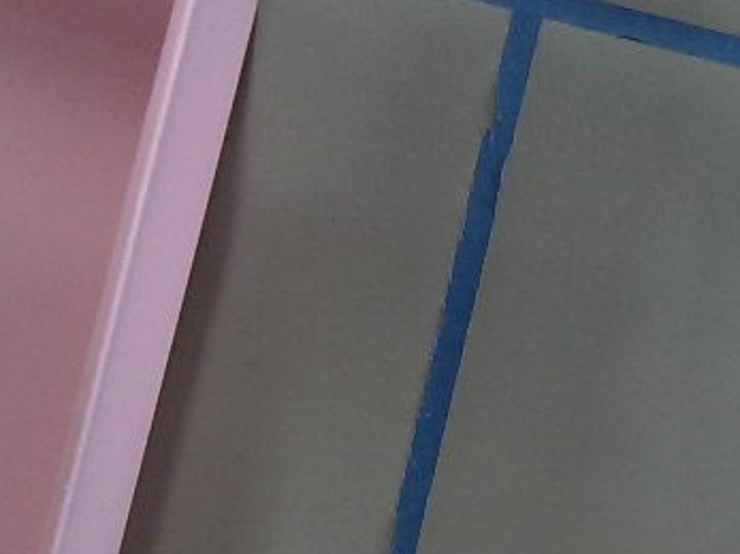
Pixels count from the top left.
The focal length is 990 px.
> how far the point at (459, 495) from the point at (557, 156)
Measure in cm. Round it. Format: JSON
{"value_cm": 12}
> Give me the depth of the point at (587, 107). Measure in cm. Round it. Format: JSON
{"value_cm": 33}
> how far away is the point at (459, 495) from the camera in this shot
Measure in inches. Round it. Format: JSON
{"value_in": 13}
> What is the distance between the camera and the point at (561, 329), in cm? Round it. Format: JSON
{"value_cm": 33}
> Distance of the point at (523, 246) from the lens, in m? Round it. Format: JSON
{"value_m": 0.33}
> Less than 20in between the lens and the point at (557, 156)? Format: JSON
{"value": true}
